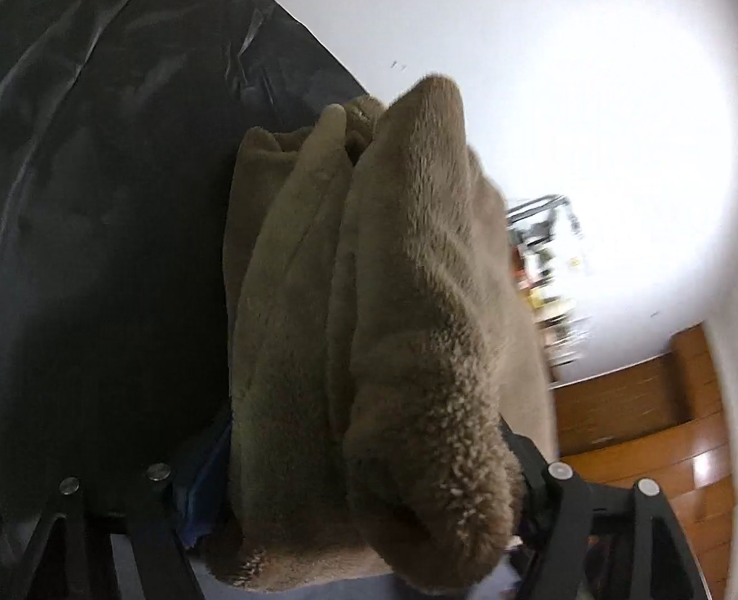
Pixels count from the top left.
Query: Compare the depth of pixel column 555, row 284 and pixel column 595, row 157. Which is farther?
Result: Pixel column 555, row 284.
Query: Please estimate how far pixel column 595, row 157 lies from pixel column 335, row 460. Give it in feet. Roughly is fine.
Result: 7 feet.
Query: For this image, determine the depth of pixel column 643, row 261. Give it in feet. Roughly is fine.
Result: 7 feet.
